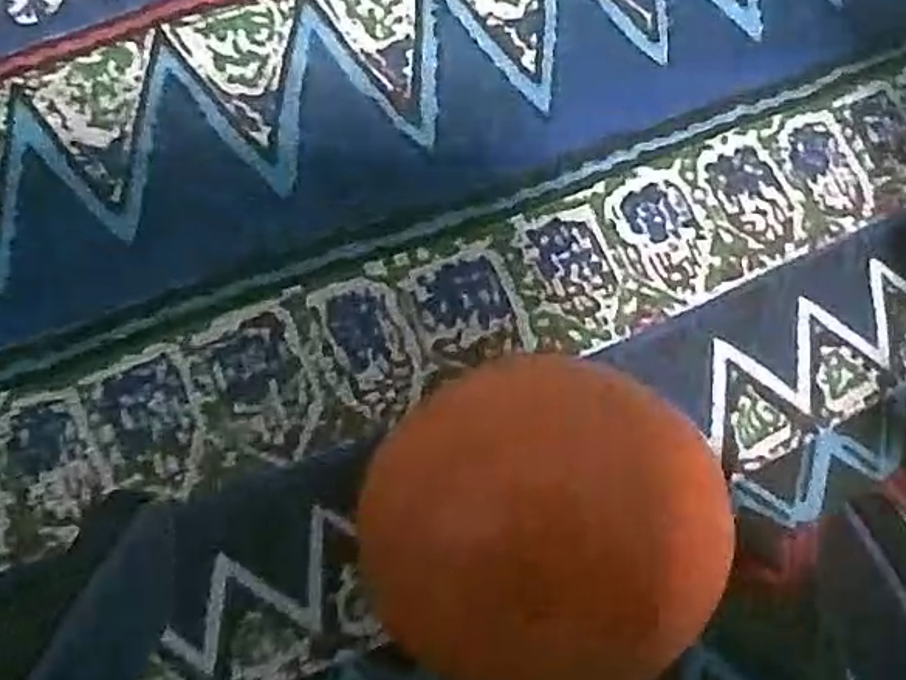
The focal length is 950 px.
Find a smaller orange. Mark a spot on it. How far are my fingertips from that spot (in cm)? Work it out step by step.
Where the fingertips would meet: at (491, 492), depth: about 13.1 cm
Smaller orange: at (549, 532), depth: about 10.3 cm
Ahead = object depth - fingertip depth = 10.3 - 13.1 = -2.8 cm
Right of the fingertips: about 0.7 cm
Down from the fingertips: about -0.3 cm
Distance = sqrt(ahead^2 + right^2 + down^2) = sqrt((-2.8)^2 + 0.7^2 + (-0.3)^2) = 2.9 cm
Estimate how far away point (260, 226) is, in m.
0.148
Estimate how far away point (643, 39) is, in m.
0.172
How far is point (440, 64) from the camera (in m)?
0.163
